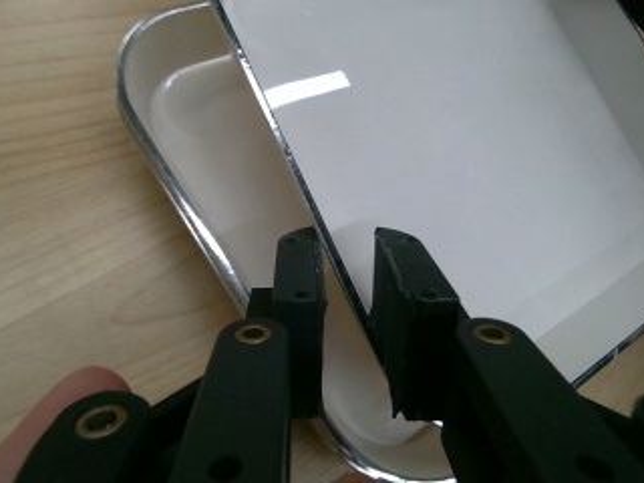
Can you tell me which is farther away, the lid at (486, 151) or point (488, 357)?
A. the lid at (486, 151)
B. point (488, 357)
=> A. the lid at (486, 151)
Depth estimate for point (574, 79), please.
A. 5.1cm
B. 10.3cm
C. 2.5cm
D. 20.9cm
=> D. 20.9cm
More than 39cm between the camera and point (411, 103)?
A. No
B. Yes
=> A. No
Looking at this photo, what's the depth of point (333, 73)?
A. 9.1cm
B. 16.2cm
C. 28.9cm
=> B. 16.2cm
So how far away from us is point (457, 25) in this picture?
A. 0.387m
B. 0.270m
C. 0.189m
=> C. 0.189m
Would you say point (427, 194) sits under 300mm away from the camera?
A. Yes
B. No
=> A. Yes
